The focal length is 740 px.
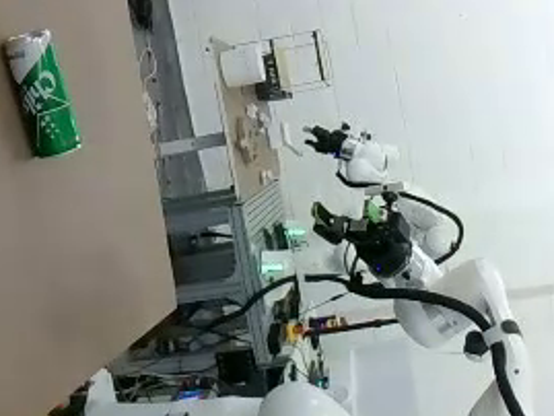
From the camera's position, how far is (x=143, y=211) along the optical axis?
1.120 m

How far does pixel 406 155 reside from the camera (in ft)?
14.599

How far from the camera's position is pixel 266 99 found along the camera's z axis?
3.210 metres

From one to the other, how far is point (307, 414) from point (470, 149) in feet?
12.107

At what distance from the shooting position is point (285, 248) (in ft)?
10.116

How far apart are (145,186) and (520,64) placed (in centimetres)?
366.5

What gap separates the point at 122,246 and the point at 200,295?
193.4 cm

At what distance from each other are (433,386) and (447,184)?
1396 mm

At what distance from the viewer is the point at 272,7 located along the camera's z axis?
446.6 centimetres

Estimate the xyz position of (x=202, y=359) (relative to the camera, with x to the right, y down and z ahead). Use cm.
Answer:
(-31.0, 63.8, 309.0)

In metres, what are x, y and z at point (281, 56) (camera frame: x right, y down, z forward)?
(0.025, -0.634, 3.076)

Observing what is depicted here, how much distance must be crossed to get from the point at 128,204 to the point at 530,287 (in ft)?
12.856

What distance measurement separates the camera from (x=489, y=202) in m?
4.440

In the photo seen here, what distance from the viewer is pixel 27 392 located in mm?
693

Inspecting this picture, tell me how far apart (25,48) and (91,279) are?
0.305 m

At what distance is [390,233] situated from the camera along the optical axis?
1.173m

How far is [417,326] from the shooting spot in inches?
47.71

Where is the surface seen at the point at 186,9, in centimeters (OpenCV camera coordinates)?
(-54.6, -126.4, 457.9)
